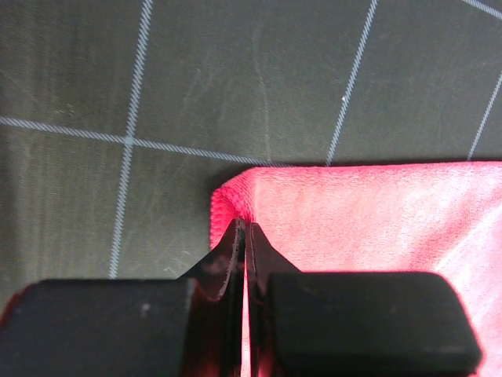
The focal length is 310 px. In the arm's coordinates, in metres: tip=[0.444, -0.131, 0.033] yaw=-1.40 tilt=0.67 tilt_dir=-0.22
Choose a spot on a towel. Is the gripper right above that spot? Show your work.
Towel: at (420, 216)
Where the gripper would land: (236, 216)
Offset right in the picture ≈ 0.122 m
Offset up in the picture ≈ -0.011 m
Picture right, in the arm's axes = (cos(yaw), sin(yaw)) = (cos(-1.40), sin(-1.40)) = (0.170, -0.985)
Picture up, in the arm's axes = (-sin(yaw), cos(yaw)) = (0.985, 0.170)
Move = offset right · picture right + offset up · picture up = 0.122 · (0.170, -0.985) + (-0.011) · (0.985, 0.170) = (0.010, -0.122) m
Goal = tip + move = (0.444, -0.131) + (0.010, -0.122) = (0.454, -0.253) m
Distance to move = √(0.010² + (-0.122)²) = 0.122 m
Lined up (within 0.02 m)? 0.122 ≥ 0.02, so no
